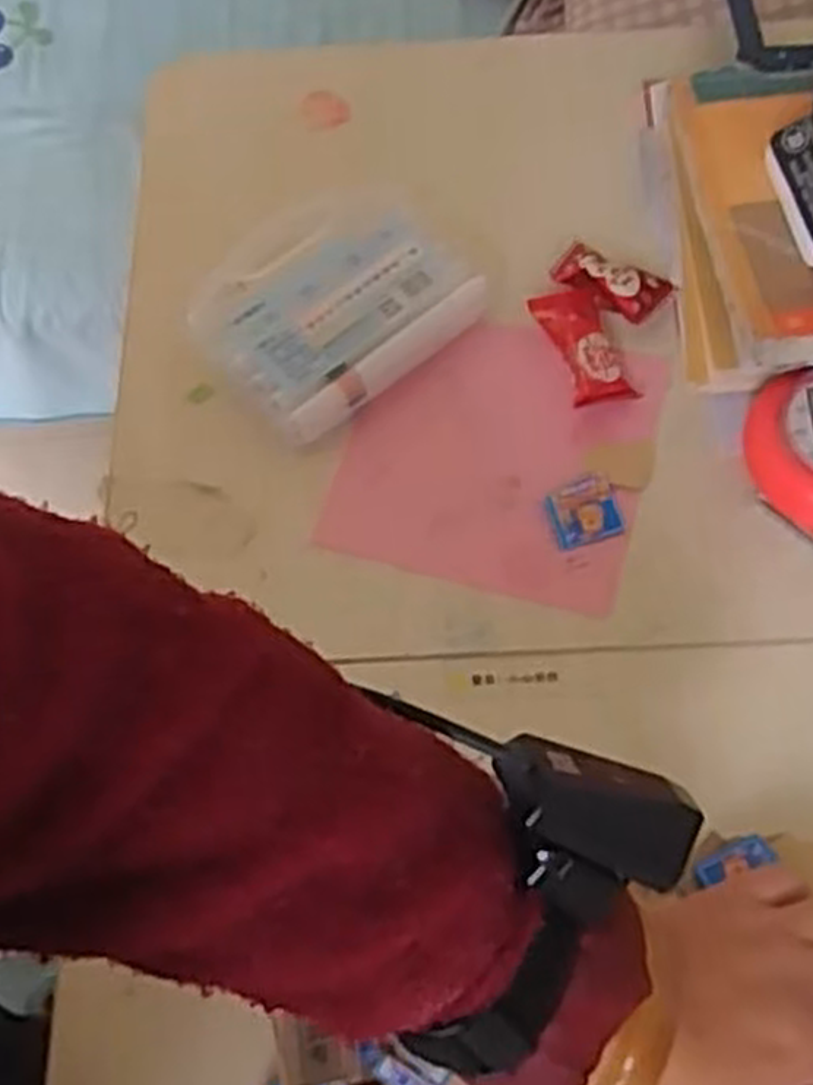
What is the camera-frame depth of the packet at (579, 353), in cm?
59.1
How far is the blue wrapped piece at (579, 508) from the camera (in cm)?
56.2
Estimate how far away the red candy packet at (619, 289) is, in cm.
61.2
